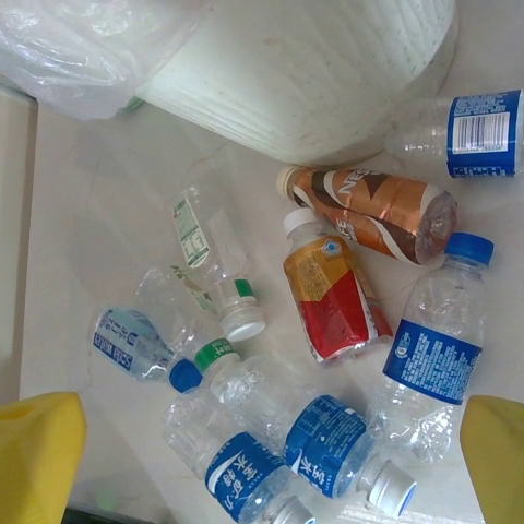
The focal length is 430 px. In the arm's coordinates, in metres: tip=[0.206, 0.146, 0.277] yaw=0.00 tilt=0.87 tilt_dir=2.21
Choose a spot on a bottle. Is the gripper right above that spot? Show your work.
Bottle: at (414, 409)
Going straight down, the gripper lands at: (486, 369)
Offset right in the picture ≈ -0.039 m
Offset up in the picture ≈ -0.026 m
Picture right, in the arm's axes = (cos(yaw), sin(yaw)) = (cos(0.00), sin(0.00)) = (1.000, 0.000)
Picture up, in the arm's axes = (-sin(yaw), cos(yaw)) = (0.000, 1.000)
Move = offset right × picture right + offset up × picture up = -0.039 × (1.000, 0.000) + (-0.026) × (0.000, 1.000) = (-0.039, -0.026) m
Goal = tip + move = (0.206, 0.146) + (-0.039, -0.026) = (0.167, 0.120) m
Length of the move = √((-0.039)² + (-0.026)²) = 0.047 m
Lined up (within 0.02 m)? 0.047 ≥ 0.02, so no
